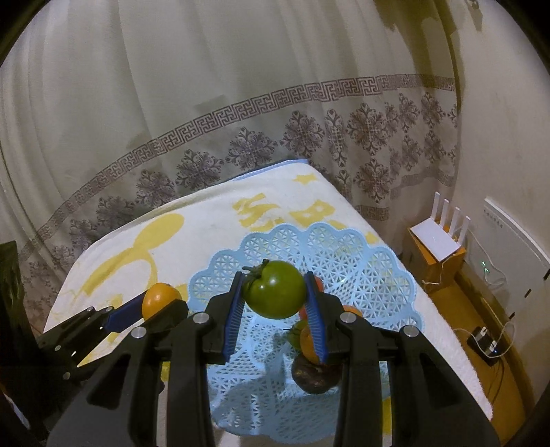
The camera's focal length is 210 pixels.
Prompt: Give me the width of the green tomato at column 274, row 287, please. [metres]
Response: 0.033 metres

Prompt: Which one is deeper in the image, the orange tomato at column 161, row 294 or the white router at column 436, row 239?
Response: the white router

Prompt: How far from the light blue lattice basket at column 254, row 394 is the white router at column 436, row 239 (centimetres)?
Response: 91.7 centimetres

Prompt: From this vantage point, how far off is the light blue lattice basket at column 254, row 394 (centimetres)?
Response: 13.6 centimetres

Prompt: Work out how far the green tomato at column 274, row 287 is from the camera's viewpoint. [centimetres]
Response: 10.0 centimetres

